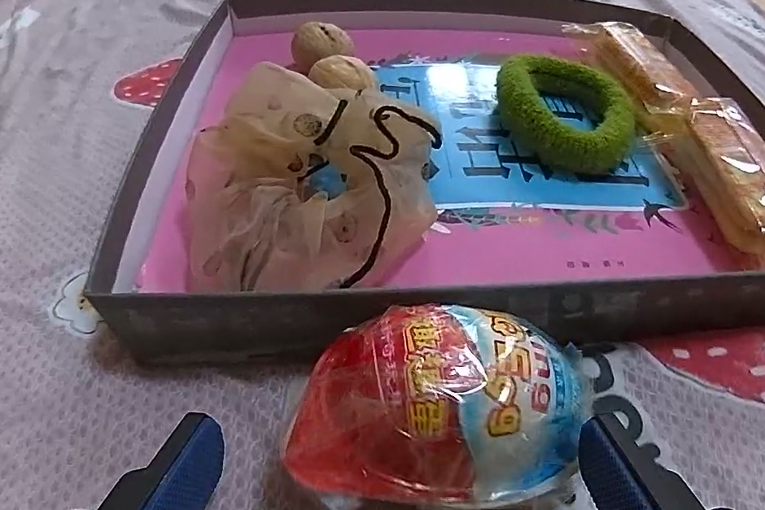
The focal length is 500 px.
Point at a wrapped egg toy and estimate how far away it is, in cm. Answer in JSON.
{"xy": [439, 404], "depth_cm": 9.9}
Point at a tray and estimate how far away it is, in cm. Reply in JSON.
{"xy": [495, 287], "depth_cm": 13.3}
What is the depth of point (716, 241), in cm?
18.7
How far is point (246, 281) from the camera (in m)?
0.143
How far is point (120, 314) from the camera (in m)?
0.130
